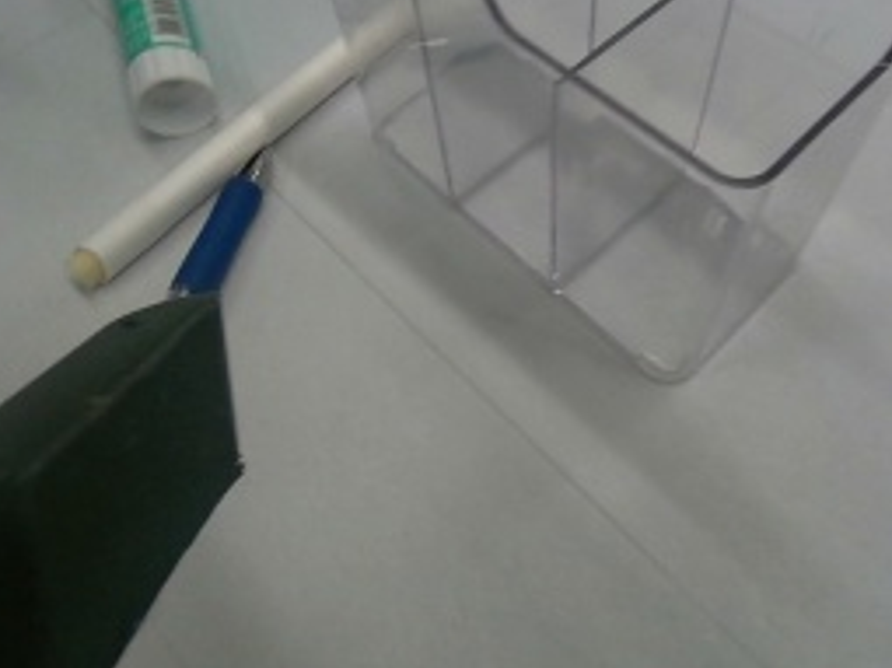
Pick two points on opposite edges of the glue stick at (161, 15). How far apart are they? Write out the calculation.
Actual size ≈ 2.1 cm
Edges: (122, 26), (189, 8)
Size in the image = √((189 - 122)² + (26 - 8)²) = 69 px
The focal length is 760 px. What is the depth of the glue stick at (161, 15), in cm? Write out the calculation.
Distance from the camera = focal length × actual size / size in the image = 760 × 2.1 / 69 = 23.1 cm
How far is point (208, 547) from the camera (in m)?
0.18
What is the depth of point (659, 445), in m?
0.19
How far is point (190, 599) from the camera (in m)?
0.18
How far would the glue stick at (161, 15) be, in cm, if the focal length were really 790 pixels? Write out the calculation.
Distance from the camera = focal length × actual size / size in the image = 790 × 2.1 / 69 = 24.0 cm
